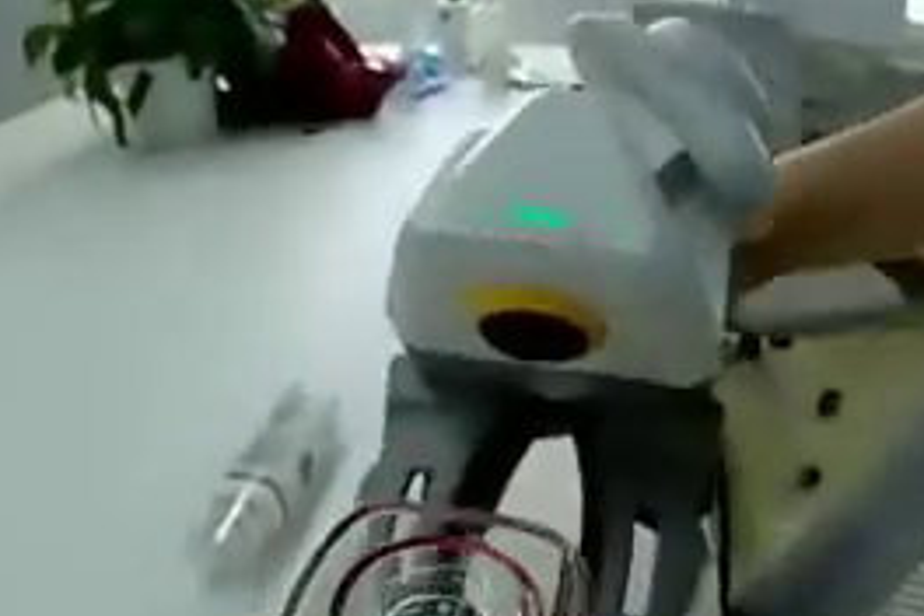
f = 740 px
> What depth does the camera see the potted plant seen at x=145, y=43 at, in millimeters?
Approximately 886 mm.
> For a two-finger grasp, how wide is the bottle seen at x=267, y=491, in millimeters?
Approximately 40 mm.
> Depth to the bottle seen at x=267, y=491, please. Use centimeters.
Approximately 31.9 cm.
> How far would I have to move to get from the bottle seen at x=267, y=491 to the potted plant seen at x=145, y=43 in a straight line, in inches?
Approximately 30.5 in.
